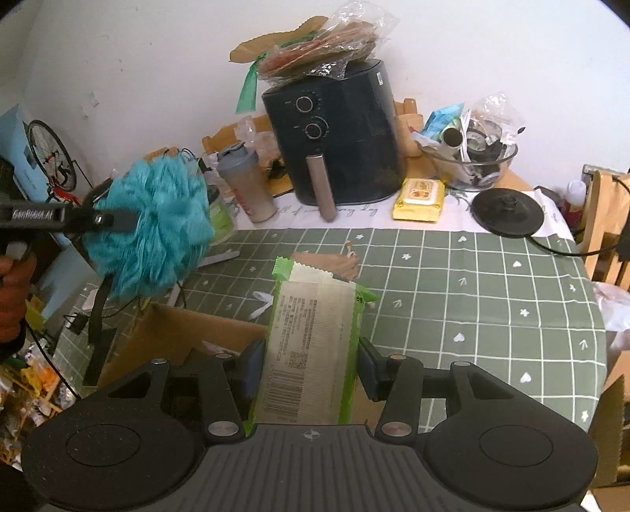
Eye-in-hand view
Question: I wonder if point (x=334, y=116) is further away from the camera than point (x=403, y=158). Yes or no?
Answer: no

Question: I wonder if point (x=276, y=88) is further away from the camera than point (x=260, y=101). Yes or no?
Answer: no

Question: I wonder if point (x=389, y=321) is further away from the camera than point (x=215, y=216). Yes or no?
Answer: no

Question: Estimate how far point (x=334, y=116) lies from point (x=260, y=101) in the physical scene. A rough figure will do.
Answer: My estimate is 56 cm.

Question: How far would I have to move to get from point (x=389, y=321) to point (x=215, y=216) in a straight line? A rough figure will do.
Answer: Somewhere around 46 cm.

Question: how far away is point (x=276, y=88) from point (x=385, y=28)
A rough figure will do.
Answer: About 28 cm apart.

